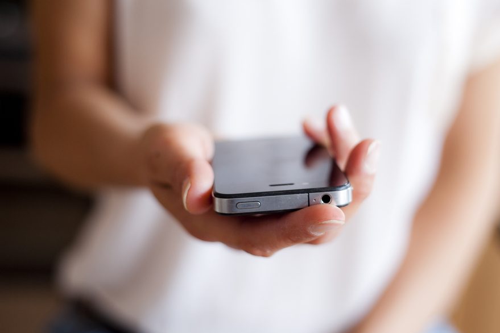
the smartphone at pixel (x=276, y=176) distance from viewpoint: 379 mm
